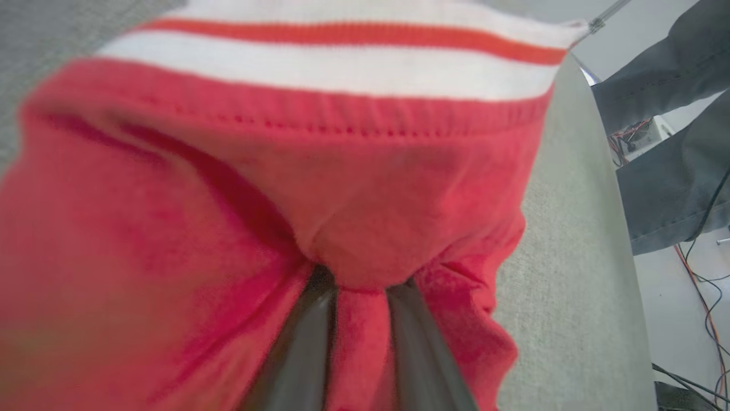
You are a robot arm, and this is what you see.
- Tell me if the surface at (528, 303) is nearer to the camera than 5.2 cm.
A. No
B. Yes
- A. No
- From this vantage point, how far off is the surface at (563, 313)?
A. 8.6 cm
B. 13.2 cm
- B. 13.2 cm
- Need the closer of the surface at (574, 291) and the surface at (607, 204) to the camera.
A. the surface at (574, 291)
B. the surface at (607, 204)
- A. the surface at (574, 291)
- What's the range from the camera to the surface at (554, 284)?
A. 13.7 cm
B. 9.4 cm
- A. 13.7 cm
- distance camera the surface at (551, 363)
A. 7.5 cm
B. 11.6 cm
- B. 11.6 cm
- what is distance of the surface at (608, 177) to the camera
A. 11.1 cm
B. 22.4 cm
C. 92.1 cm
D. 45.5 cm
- B. 22.4 cm
